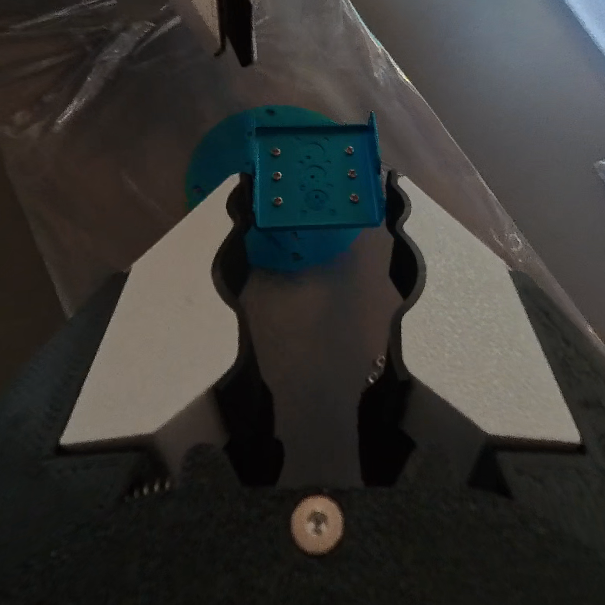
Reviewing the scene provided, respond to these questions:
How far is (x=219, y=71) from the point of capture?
19.4 cm

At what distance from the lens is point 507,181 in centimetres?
19.3

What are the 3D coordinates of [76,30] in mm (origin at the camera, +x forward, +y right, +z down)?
(192, -107, -130)

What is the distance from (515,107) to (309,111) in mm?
106

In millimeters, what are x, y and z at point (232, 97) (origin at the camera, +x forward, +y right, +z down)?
(191, -32, -97)

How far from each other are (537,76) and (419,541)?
24.2 centimetres

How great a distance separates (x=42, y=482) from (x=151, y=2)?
0.680 ft

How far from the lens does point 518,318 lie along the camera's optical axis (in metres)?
0.081

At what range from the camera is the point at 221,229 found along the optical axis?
0.345ft

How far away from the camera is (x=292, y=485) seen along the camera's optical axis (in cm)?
16.0

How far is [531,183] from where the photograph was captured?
0.194 m

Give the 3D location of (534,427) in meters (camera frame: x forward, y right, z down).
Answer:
(0.066, 0.034, 0.017)

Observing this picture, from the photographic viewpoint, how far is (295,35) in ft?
0.660

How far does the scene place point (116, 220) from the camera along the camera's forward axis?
6.89 inches

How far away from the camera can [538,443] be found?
65 millimetres
